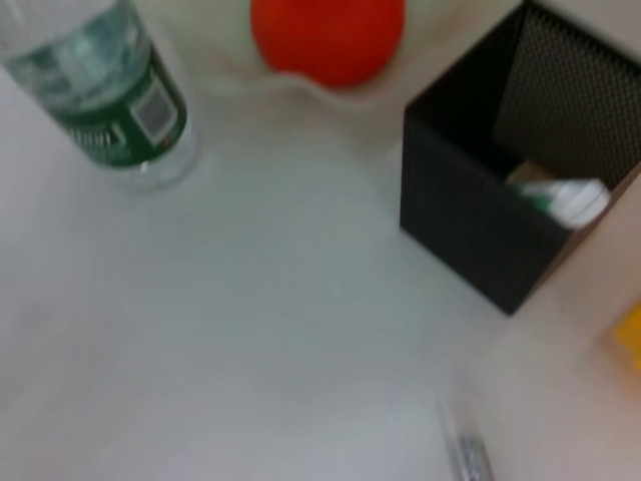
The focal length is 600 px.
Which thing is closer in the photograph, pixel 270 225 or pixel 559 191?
pixel 559 191

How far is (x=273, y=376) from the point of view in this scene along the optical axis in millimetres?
286

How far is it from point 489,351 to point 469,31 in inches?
7.25

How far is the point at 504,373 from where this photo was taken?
278mm

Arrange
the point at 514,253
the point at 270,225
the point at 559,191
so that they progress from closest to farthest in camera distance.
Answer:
the point at 559,191, the point at 514,253, the point at 270,225

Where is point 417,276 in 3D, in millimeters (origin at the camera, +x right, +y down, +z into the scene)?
(44, 17, 299)

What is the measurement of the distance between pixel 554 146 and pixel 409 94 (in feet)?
0.287

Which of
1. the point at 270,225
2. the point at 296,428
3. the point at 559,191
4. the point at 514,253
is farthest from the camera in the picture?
the point at 270,225

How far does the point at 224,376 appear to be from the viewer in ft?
0.945

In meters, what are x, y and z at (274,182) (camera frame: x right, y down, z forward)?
(-0.028, -0.032, 0.325)

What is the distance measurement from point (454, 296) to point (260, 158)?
0.127m

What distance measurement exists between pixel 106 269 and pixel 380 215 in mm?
143

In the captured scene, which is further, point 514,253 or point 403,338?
point 403,338

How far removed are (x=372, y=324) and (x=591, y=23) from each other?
213 millimetres

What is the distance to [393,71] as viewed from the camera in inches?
13.49

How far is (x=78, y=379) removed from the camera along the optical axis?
11.55 inches

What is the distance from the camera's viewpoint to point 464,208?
9.25 inches

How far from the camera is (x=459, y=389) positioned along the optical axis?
27.7 centimetres

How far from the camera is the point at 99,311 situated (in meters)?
0.305

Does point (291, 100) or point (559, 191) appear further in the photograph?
point (291, 100)

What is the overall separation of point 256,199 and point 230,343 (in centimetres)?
7.7

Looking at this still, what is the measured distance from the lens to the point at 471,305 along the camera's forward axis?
29.1 centimetres

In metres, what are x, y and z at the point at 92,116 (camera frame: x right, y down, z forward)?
(-0.100, -0.053, 0.261)
